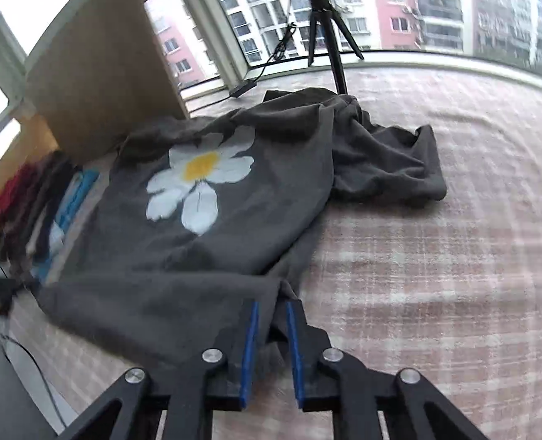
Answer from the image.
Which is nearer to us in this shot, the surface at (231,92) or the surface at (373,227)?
The surface at (373,227)
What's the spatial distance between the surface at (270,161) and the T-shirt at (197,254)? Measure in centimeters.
Roughly 14.5 cm
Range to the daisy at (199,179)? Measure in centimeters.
Roughly 35.1 cm
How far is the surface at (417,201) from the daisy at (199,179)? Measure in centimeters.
Roughly 27.9 cm
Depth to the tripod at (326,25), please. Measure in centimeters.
Roughly 30.4 cm
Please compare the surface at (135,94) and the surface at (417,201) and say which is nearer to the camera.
The surface at (417,201)
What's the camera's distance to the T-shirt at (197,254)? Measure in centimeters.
Roughly 24.8 cm
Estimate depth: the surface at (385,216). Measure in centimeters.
Roughly 23.3 cm
